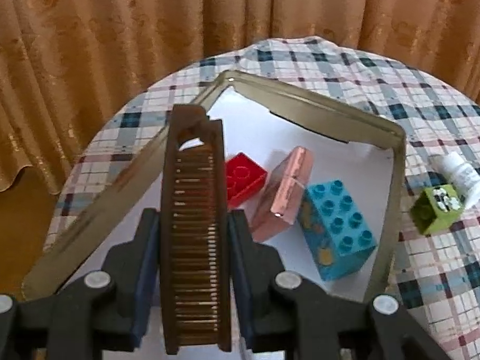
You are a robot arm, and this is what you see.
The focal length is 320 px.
The blue brick at (339,230) lies at a distance from the pink box at (283,193) of about 4.7 cm.
The width of the brown comb at (194,199) is 2.3 cm.
The picture puts the red brick at (245,178) at a depth of 25.3 cm.
